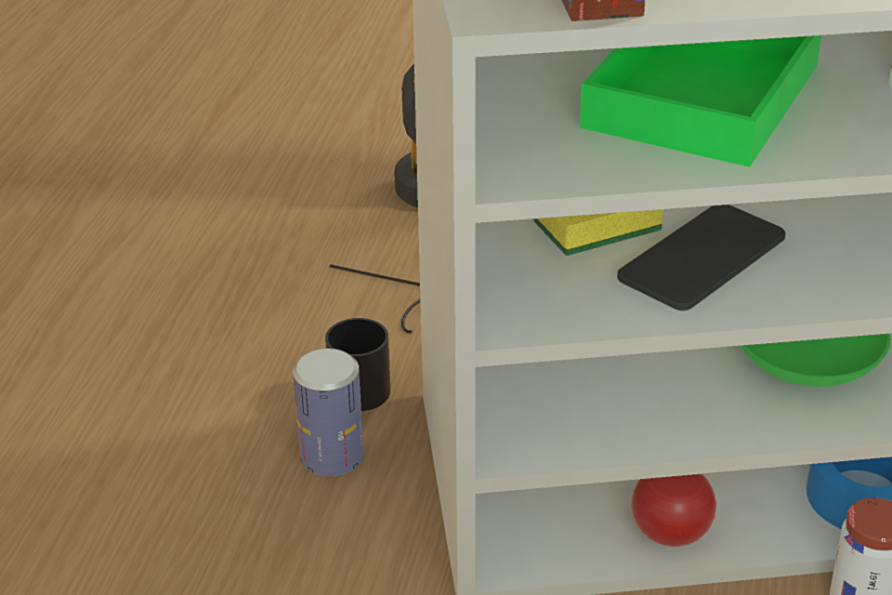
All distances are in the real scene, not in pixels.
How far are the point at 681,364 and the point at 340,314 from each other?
0.490m

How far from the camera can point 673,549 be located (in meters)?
1.474

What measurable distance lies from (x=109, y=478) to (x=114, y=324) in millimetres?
268

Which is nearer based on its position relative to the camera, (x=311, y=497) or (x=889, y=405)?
(x=889, y=405)

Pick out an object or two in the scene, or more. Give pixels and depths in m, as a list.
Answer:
- can (328, 412): 1.532 m
- tray (703, 85): 1.330 m

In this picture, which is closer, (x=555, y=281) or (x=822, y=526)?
(x=555, y=281)

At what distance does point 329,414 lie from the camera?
1.534 meters

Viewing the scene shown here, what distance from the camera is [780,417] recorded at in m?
1.412

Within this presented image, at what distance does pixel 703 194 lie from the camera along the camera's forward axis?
3.944 ft

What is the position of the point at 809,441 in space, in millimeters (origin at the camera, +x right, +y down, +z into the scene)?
(327, 129, 1385)

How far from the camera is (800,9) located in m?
1.129

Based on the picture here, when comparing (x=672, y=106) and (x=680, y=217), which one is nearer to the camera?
(x=672, y=106)

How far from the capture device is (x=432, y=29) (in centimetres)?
124.4

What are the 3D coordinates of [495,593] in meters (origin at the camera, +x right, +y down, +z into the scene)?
(0.046, 0.276, 1.435)

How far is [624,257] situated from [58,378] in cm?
70.1

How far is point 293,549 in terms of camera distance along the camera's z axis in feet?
4.931

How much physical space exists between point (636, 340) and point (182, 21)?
1.403 metres

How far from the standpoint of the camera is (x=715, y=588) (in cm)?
145.6
